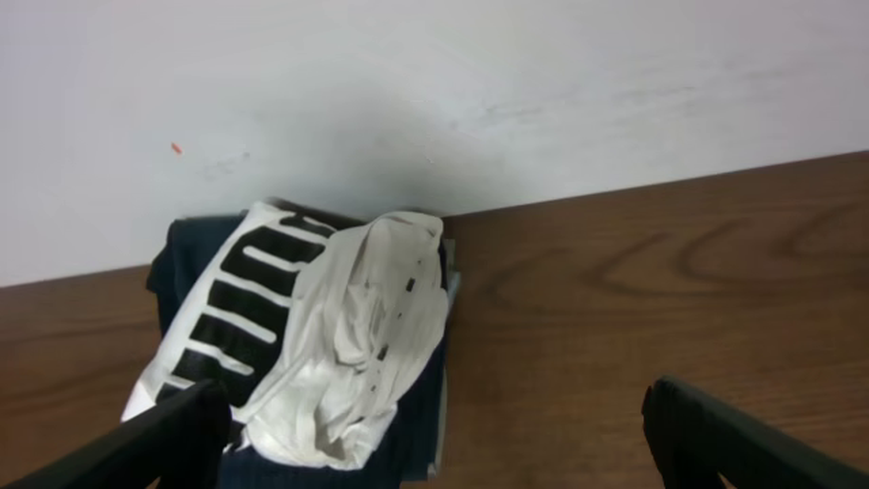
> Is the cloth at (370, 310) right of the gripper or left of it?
Left
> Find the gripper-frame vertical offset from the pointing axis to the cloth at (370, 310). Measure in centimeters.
Down: 12.1 centimeters
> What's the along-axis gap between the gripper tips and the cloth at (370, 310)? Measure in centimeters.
21.0 centimeters
